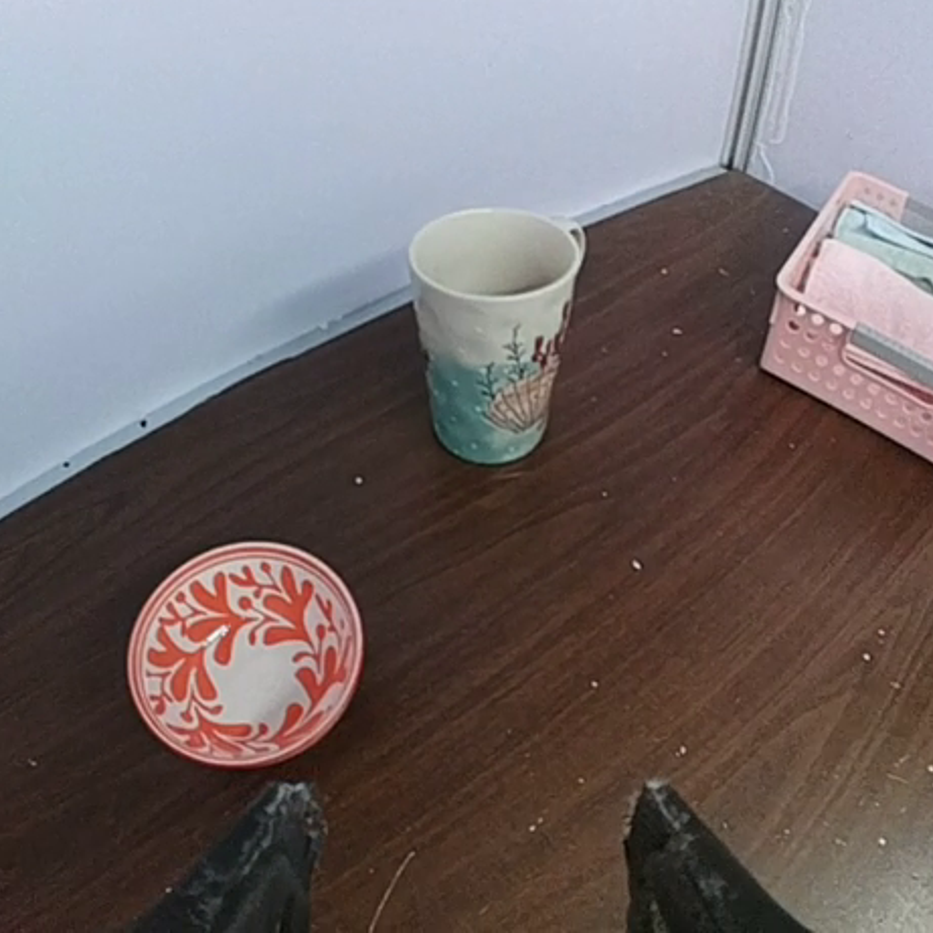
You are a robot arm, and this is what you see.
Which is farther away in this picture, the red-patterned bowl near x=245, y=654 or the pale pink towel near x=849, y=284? pale pink towel
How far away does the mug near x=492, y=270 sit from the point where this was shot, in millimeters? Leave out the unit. 395
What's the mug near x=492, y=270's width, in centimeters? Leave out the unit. 7.8
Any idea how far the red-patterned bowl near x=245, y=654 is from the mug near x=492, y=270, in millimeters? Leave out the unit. 259
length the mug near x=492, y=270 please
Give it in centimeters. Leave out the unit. 15.5
